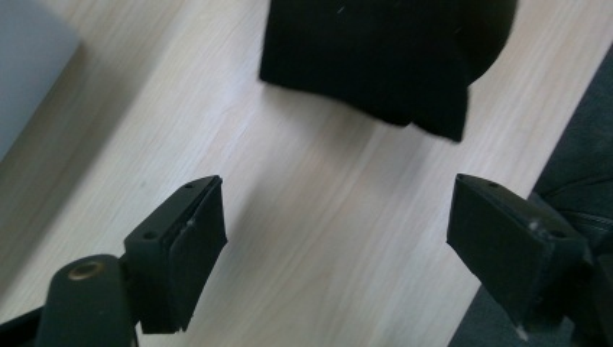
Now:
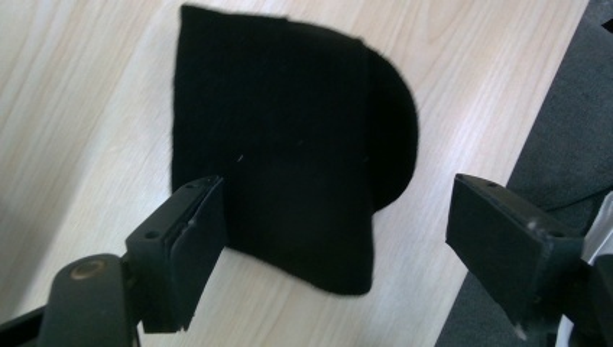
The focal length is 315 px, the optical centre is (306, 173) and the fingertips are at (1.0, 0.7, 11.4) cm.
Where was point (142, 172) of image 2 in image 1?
[228, 42]
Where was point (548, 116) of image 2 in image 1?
[607, 79]
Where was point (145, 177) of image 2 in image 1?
[231, 47]
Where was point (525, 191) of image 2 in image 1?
[572, 160]
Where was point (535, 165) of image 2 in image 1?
[587, 131]
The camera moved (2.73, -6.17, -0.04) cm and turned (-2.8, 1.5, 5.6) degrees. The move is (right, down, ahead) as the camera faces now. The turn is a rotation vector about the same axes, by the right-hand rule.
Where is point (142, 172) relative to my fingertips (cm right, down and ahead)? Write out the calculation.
Match in image 1: (228, 42)
Lens distortion: small
Without the rotation = (228, 42) rotated by (2.8, -1.5, -5.6) degrees = (204, 31)
Shift in y = 31 - 172 = -141 px
Pixels from centre = 31 - 173 = -142 px
Depth = (focal length * move down - pixels from centre * move ahead) / shift = (315 * (-6.17) - (-142) * (-0.04)) / (-141) = (-1943.55 - 5.68) / (-141) = -1949.23 / (-141) = 13.8 cm
Right of the camera = (x - centre x) * depth / focal length = (142 - 306) * 13.8 / 315 = -7.2 cm
Down from the camera = (y - centre y) * depth / focal length = (172 - 173) * 13.8 / 315 = 0.0 cm
Offset = (right, down, depth) - fingertips = (-7.2, 0.0, 13.8) - (1.0, 0.7, 11.4) = (-8.2, -0.7, 2.4) cm
Between the fingers? no
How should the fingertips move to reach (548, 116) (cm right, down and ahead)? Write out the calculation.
Match in image 1: (607, 79)
Lens distortion: small
Without the rotation = (607, 79) rotated by (2.8, -1.5, -5.6) degrees = (586, 36)
Shift in y = 36 - 116 = -80 px
Pixels from centre = 36 - 173 = -137 px
Depth = (focal length * move down - pixels from centre * move ahead) / shift = (315 * (-6.17) - (-137) * (-0.04)) / (-80) = (-1943.55 - 5.48) / (-80) = -1949.03 / (-80) = 24.4 cm
Right of the camera ~ 19.0 cm
Down from the camera ~ -4.5 cm
Offset = (right, down, depth) - fingertips = (19.0, -4.5, 24.4) - (1.0, 0.7, 11.4) = (18.0, -5.2, 13.0) cm
Between the fingers? no
